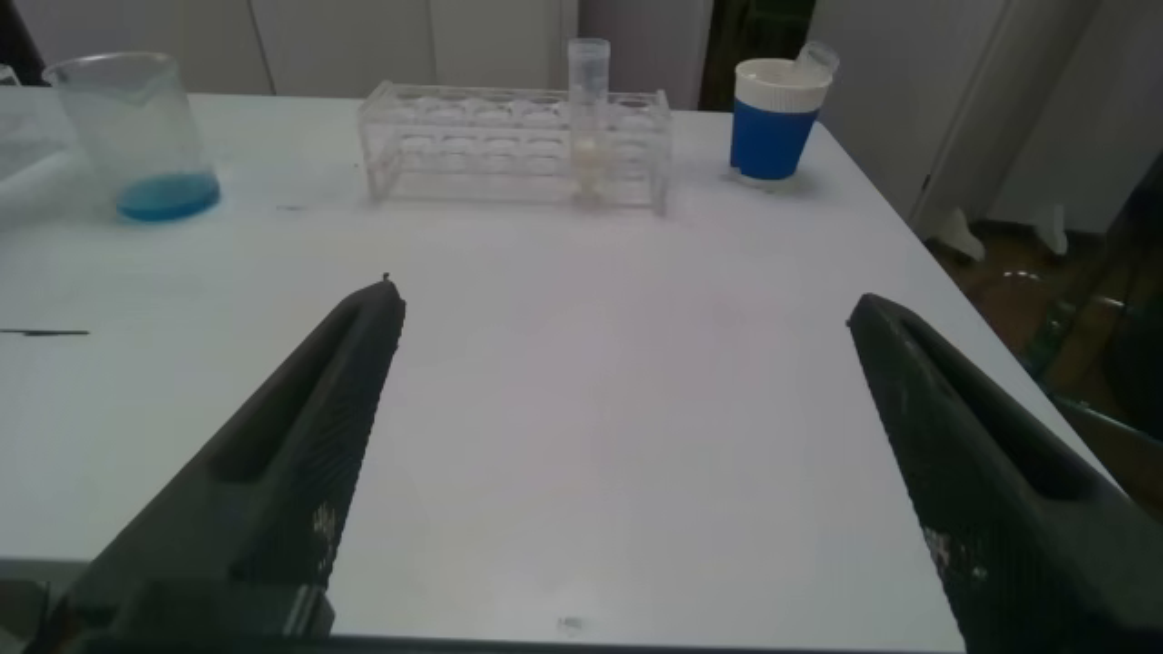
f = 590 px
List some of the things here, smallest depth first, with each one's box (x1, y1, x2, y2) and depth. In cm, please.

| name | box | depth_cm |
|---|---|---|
| clear beaker | [44, 53, 220, 222] | 39.6 |
| clear plastic test tube | [567, 38, 611, 202] | 43.5 |
| blue and white cup | [731, 45, 834, 180] | 46.9 |
| clear plastic tube rack | [358, 82, 671, 214] | 48.9 |

